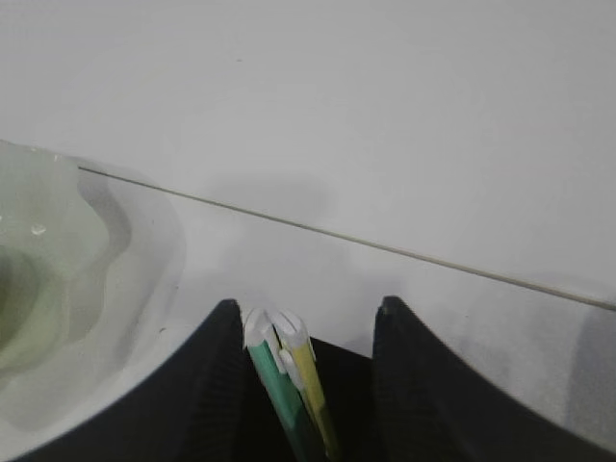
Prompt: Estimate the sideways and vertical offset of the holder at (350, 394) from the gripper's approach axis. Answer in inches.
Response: The alignment correction needed for the holder at (350, 394) in the tool frame is 0.8 inches to the right and 3.5 inches down.

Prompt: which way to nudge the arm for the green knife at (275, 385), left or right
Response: Left, as far as I can tell.

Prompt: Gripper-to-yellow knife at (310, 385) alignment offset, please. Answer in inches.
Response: Roughly 0.1 inches to the right and 3.5 inches down.

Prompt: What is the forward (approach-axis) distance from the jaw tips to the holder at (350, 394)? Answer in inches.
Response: 2.4 inches or so.

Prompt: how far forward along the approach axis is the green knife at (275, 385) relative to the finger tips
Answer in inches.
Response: Something like 2.5 inches.

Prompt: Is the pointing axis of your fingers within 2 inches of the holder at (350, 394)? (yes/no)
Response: No.

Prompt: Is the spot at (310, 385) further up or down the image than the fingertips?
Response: The spot at (310, 385) is further down in the image.

